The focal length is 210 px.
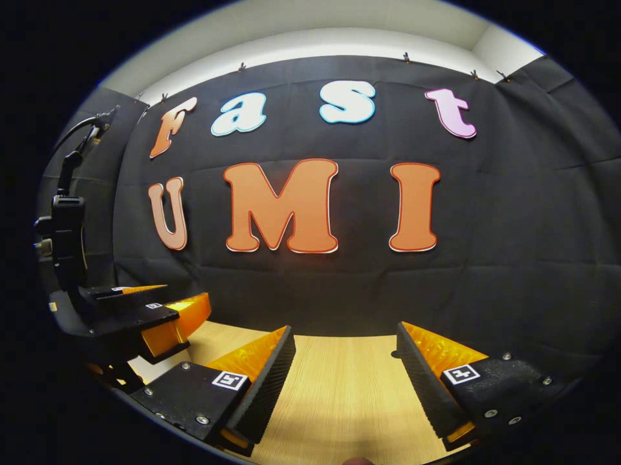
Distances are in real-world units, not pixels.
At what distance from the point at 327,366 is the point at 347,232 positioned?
46.3 cm

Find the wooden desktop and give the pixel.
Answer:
(336,400)

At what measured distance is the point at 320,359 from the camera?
0.528 meters

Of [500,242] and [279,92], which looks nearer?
[500,242]

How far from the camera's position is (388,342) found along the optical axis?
58.4 centimetres

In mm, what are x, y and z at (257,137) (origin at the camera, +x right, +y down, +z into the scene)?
(-188, -357, 611)

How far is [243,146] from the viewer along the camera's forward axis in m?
0.620

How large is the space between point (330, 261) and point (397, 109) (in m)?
0.612

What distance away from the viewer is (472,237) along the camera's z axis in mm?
517

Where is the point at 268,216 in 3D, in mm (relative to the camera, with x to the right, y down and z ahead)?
(-128, -54, 609)

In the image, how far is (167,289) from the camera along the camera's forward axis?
2.363 ft

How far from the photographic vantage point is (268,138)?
0.604 metres

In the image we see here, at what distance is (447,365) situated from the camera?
0.215ft

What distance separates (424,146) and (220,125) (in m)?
0.725

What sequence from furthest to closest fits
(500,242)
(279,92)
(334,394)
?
(279,92)
(500,242)
(334,394)

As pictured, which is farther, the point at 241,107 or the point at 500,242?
the point at 241,107

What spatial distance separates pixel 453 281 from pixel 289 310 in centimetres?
56.9

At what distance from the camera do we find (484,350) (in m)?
0.515
